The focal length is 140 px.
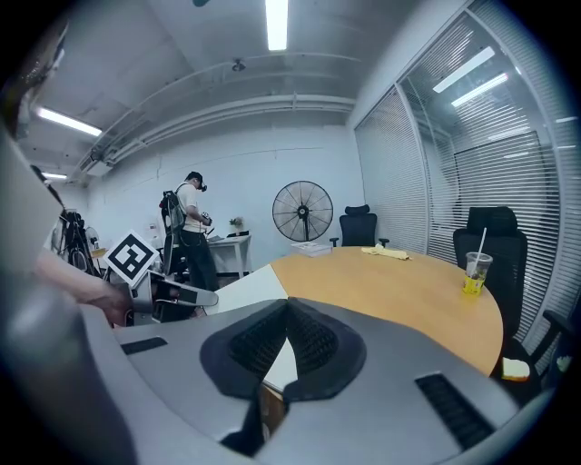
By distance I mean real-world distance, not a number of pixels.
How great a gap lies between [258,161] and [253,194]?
0.58 m

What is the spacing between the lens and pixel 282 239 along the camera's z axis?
89.26 inches

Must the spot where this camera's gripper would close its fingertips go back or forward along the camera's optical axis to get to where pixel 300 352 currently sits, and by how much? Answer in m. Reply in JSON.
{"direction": "back", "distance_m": 0.033}

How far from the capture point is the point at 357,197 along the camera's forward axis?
208.0 cm

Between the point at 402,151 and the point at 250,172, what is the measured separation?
2.15 meters

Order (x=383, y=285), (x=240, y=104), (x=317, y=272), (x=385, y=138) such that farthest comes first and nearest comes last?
(x=240, y=104) > (x=385, y=138) > (x=317, y=272) > (x=383, y=285)

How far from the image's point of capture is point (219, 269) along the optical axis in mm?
2307

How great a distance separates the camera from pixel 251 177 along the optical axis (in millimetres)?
2164

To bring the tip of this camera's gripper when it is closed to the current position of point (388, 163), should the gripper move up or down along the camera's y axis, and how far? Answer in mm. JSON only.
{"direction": "up", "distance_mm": 837}

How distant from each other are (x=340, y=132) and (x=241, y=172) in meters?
1.93

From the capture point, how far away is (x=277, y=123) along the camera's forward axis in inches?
82.47

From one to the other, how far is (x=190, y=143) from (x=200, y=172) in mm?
690

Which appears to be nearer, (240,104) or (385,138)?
(385,138)

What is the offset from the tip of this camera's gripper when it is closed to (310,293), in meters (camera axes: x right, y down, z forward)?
(0.077, 0.166, 0.326)

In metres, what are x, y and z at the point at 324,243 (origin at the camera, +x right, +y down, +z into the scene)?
(0.573, 0.245, 2.169)

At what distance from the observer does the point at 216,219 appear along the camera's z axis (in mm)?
2190

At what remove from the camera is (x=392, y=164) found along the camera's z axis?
127.7cm

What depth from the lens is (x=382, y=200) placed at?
5.082 ft

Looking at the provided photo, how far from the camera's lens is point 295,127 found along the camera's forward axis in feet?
6.95

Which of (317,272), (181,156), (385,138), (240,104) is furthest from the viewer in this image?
(181,156)

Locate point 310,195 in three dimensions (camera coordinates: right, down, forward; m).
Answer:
(0.264, -0.420, 1.697)

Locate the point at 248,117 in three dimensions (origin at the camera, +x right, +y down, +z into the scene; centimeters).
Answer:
(-75.1, -204.4, 205.1)

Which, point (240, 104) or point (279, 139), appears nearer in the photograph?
point (240, 104)

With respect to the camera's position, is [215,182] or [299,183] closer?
[299,183]

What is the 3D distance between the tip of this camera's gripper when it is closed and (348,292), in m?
0.40

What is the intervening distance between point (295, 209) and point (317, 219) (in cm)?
31.4

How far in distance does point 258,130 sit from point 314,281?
2596 millimetres
